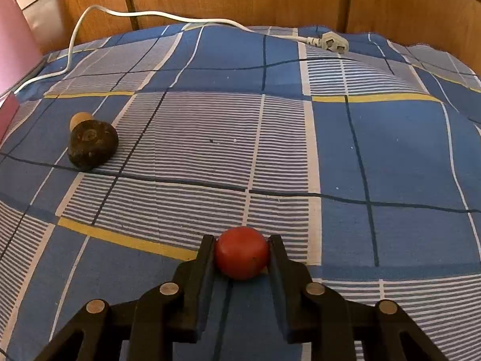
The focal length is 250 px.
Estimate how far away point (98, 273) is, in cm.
11.2
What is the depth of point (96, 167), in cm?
16.5
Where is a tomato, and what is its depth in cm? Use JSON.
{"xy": [241, 248], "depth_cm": 10.6}
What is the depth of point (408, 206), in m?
0.13
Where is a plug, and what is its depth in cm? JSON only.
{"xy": [333, 41], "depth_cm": 24.9}
